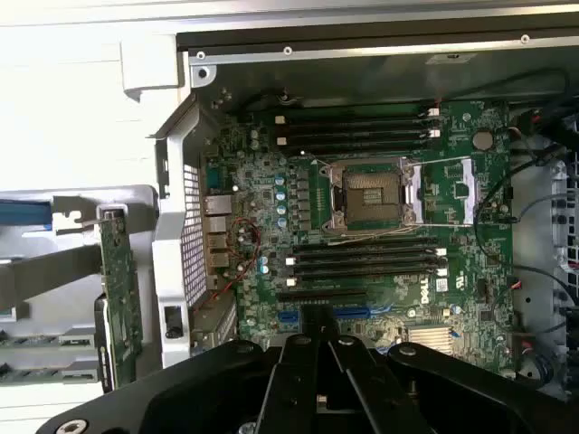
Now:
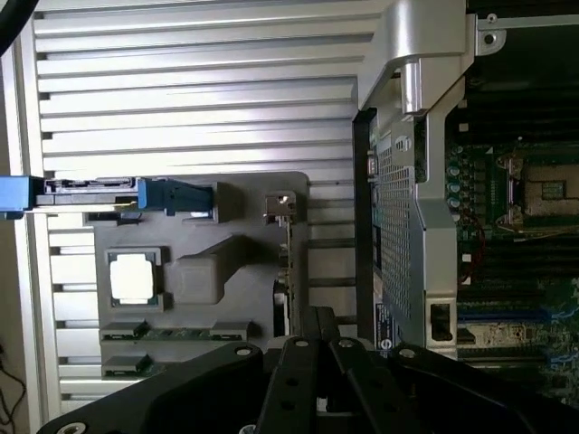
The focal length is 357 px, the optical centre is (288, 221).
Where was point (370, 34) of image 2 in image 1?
hidden
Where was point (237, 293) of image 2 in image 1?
[92, 300]
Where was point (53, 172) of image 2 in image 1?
out of view
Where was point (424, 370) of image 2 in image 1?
on the gripper
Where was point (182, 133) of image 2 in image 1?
[36, 149]
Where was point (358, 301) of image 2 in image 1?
hidden
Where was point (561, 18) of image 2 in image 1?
[258, 55]
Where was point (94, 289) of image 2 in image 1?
out of view
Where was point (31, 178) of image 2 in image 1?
out of view
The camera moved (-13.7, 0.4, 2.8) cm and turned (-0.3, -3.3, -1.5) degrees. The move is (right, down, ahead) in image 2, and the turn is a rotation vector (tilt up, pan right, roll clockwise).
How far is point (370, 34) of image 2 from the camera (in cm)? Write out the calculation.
Match in image 1: hidden, so can't triangulate
Depth by eye ≈ 34.0 cm
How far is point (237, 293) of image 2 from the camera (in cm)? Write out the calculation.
Match in image 1: (92, 300)
Lens distortion: small
With the camera's turn undone = (92, 300) rotated by (0.3, 3.3, 1.5) degrees = (116, 291)
Disparity in x = 116 − 237 = -121 px
Pixels from centre = 116 − 288 = -172 px
Depth = (focal length × move right − pixels from centre × move ahead) ÷ disparity = (357 × (-13.7) − (-172) × 2.8) ÷ (-121) = (-4890.9 − (-481.6)) ÷ (-121) = -4409.3 ÷ (-121) = 36.4 cm
